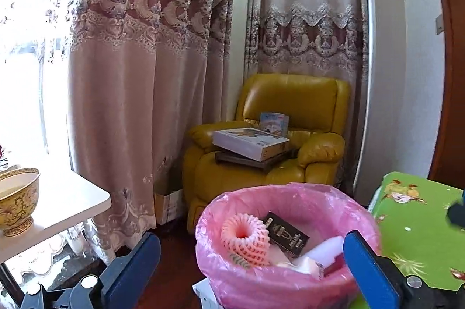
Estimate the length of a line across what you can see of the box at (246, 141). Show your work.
Actual span: about 37.5 cm
Edges: (214, 132), (281, 152)
Span in the image = sqrt((281 - 214)^2 + (152 - 132)^2) = 70 px
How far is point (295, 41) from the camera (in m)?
1.704
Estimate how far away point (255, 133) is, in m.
1.305
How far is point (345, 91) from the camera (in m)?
1.522
